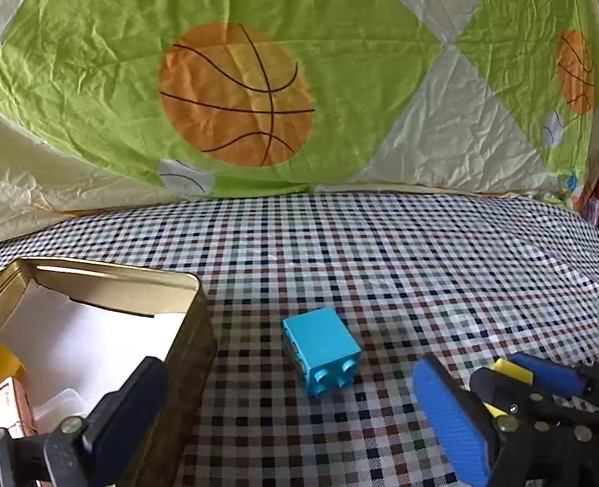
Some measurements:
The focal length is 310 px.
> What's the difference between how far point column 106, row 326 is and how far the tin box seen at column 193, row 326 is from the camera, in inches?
1.6
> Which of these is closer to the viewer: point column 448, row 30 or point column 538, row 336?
point column 538, row 336
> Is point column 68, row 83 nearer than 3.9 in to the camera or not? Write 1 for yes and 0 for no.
0
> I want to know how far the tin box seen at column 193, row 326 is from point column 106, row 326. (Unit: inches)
3.8
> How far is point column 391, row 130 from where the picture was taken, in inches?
13.1
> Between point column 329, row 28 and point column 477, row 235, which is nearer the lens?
point column 329, row 28
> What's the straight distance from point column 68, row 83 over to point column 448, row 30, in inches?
16.6
